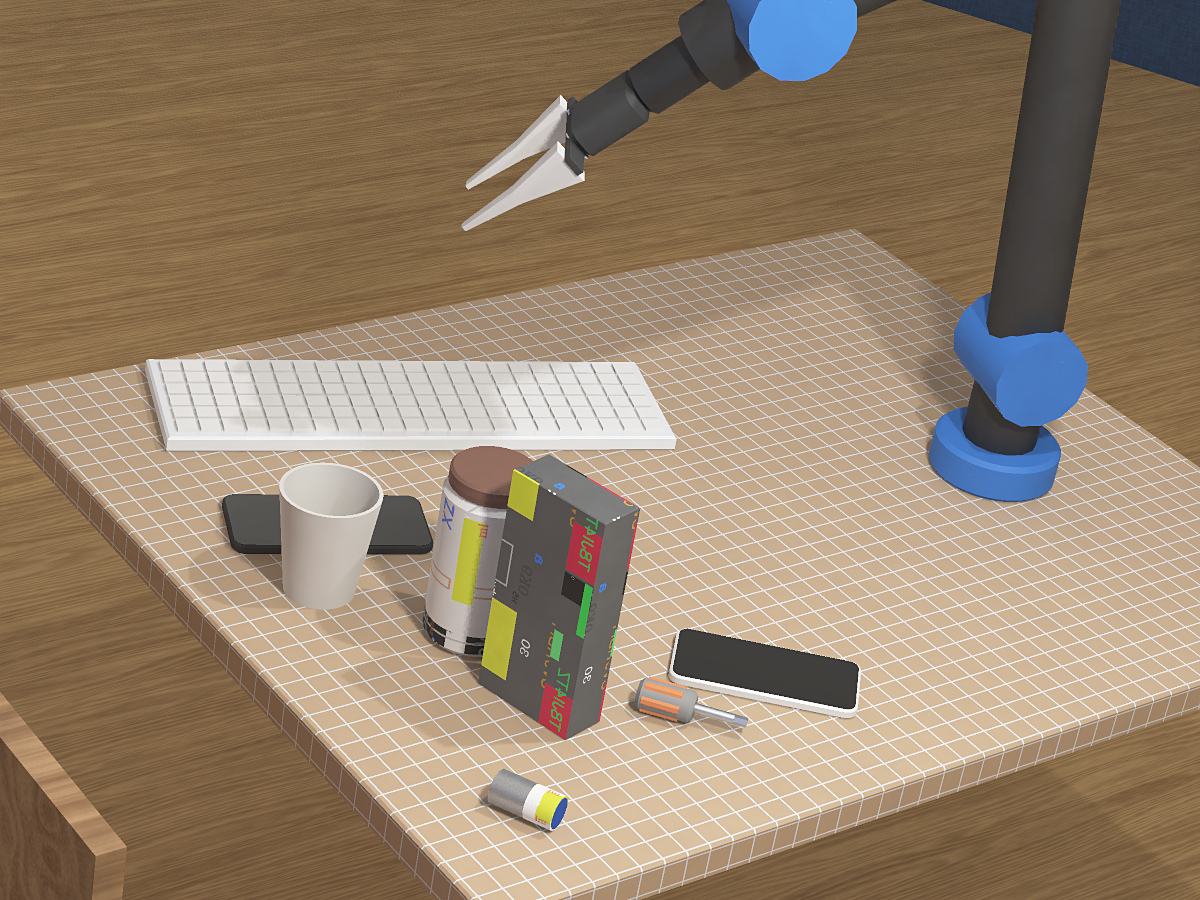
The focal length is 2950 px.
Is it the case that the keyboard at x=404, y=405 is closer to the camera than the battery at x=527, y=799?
no
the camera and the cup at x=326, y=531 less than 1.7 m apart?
no
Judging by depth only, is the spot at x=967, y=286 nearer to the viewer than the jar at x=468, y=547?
no
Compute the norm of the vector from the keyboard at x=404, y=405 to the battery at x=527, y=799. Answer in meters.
approx 0.54 m
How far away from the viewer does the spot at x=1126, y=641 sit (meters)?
Its depth is about 2.37 m.
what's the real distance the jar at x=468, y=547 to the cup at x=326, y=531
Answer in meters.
Best guess: 0.11 m.
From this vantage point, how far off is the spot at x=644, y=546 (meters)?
The depth is 2.38 m.
